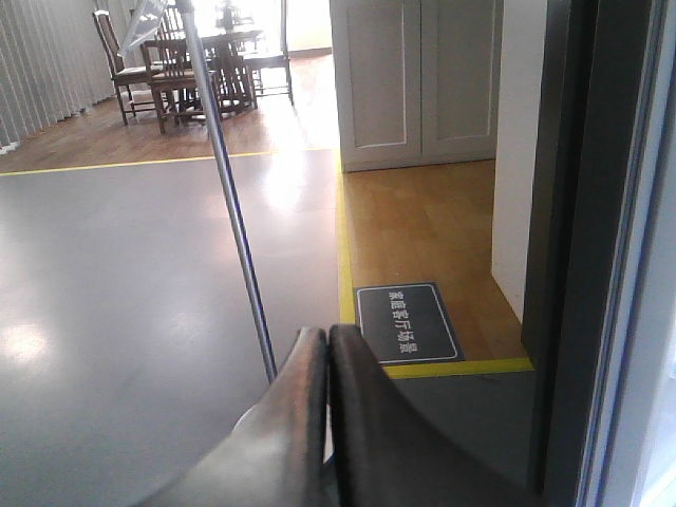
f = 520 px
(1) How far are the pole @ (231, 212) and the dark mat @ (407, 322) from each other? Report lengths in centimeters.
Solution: approximately 90.4 centimeters
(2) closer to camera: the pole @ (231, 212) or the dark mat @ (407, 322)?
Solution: the pole
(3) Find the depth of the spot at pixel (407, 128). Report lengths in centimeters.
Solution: approximately 299.4 centimeters
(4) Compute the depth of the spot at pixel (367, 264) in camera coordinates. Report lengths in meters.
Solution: approximately 2.075 meters
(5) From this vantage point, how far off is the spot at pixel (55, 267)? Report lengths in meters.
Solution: approximately 2.370 meters
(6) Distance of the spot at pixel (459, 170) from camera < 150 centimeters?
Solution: no
